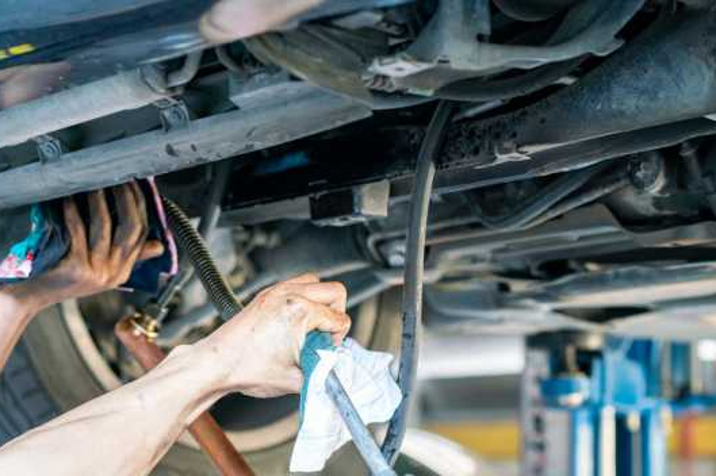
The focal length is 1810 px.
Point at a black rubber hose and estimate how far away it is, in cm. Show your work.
Position in the image: (416, 273)
Edges: (391, 463), (443, 100)
Size in pixels = sqrt((443 - 391)^2 + (463 - 100)^2) = 367 px
Physical size ≈ 30.2 cm
Distance = focal length * physical size / size in pixels = 1810 * 30.2 / 367 = 148.9 cm
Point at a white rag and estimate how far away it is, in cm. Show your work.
Position in the image: (324, 410)
Edges: (291, 471), (378, 353)
Size in pixels = sqrt((378 - 291)^2 + (471 - 353)^2) = 147 px
Physical size ≈ 11.4 cm
Distance = focal length * physical size / size in pixels = 1810 * 11.4 / 147 = 140.4 cm
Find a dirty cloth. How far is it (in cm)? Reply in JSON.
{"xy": [58, 245], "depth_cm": 165.1}
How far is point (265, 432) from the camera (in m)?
2.12
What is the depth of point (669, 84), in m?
1.45
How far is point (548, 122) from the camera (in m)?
1.53
